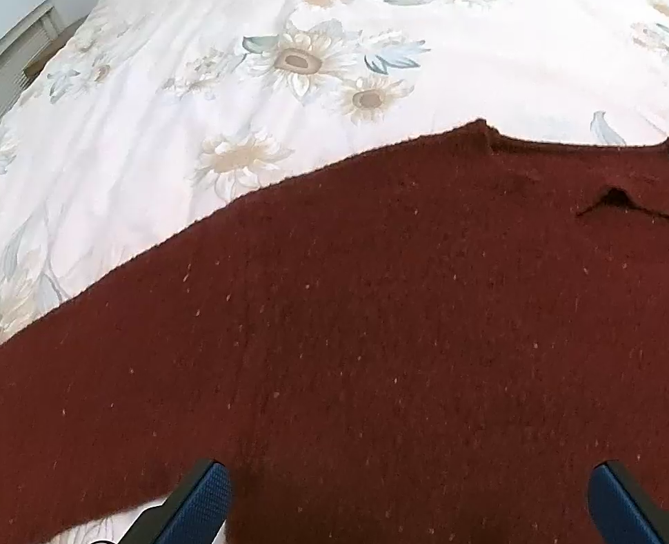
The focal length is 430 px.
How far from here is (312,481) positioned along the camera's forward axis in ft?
0.55

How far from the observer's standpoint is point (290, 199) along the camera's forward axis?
0.26 m

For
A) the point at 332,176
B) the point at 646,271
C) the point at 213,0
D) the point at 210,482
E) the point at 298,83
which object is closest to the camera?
the point at 210,482

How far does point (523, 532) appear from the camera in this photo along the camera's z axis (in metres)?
0.14

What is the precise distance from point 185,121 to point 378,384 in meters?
0.29

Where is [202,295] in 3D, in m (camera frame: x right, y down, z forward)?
(-0.074, 0.011, 0.228)

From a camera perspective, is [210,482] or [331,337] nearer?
[210,482]

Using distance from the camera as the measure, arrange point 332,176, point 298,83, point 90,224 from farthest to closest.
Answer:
point 298,83 > point 90,224 > point 332,176

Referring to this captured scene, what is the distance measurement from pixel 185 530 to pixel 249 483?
9.6 centimetres

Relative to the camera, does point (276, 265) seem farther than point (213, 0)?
No

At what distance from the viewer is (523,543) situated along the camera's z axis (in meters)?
0.14

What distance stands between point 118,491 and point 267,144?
0.803 ft

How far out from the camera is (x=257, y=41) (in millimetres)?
418

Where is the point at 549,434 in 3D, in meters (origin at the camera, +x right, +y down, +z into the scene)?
(0.095, 0.071, 0.160)

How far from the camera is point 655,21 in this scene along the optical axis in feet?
1.22

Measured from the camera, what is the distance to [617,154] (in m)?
0.24

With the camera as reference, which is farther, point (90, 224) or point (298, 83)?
point (298, 83)

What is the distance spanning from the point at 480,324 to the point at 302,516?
123mm

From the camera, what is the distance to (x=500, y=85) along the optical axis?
0.30 m

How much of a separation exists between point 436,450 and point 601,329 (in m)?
0.10

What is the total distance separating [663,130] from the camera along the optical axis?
255 millimetres

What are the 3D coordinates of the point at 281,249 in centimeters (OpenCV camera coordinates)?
(-3.0, -1.3, 23.5)

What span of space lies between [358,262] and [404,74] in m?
0.20
